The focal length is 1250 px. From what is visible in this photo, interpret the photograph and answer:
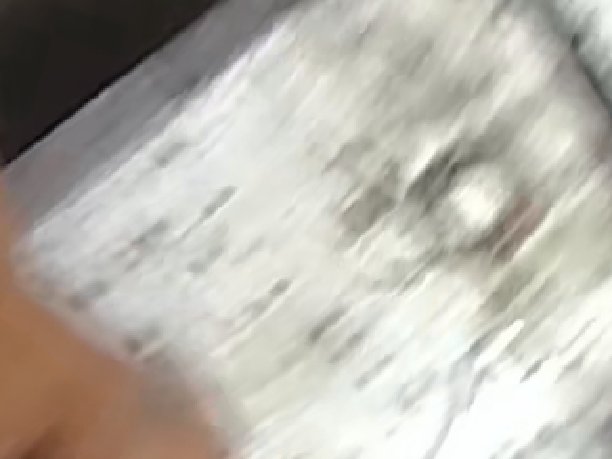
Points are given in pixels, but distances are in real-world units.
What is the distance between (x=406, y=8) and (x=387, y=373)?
0.628 ft

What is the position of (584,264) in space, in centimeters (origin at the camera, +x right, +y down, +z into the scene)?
(13.2, 1.7, 59.0)

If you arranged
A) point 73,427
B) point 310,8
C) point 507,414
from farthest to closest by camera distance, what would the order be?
1. point 310,8
2. point 507,414
3. point 73,427

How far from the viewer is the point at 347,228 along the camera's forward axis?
58.3 centimetres

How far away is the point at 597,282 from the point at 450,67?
128 mm

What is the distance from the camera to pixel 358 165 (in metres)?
0.593

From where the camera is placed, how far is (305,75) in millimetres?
610

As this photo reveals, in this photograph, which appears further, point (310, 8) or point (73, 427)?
point (310, 8)

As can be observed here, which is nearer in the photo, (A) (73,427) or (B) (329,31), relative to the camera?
(A) (73,427)

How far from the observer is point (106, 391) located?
10.03 inches

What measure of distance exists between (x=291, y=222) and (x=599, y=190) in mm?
151

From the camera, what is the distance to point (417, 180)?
596 millimetres

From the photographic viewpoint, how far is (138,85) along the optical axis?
59.4cm

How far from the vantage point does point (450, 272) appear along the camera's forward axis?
579 millimetres

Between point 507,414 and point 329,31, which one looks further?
point 329,31

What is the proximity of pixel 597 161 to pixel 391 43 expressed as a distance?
11.8 centimetres

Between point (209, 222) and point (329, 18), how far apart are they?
0.418ft

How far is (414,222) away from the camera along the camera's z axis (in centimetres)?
58.5

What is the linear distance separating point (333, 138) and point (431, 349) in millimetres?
114

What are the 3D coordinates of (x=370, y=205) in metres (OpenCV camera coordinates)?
(0.030, -0.011, 0.588)

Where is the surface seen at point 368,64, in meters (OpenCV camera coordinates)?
(0.031, -0.082, 0.618)

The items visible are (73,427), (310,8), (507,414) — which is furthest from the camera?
(310,8)

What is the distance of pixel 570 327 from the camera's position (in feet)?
1.887
